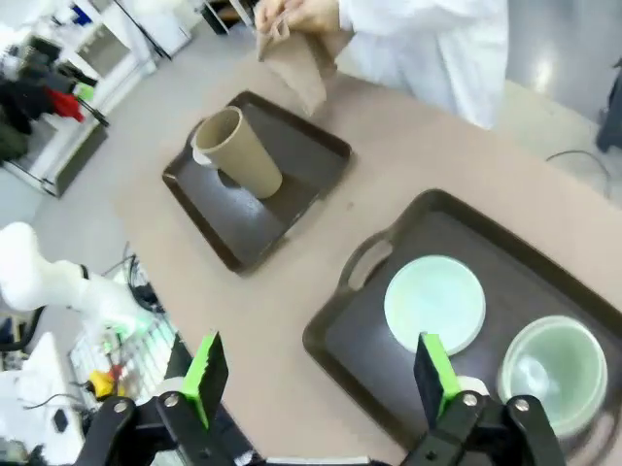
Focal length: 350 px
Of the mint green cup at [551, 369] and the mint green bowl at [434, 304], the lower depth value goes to the mint green cup.
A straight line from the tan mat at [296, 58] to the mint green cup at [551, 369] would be 55.4cm long.
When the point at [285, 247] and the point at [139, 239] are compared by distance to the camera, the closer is the point at [285, 247].
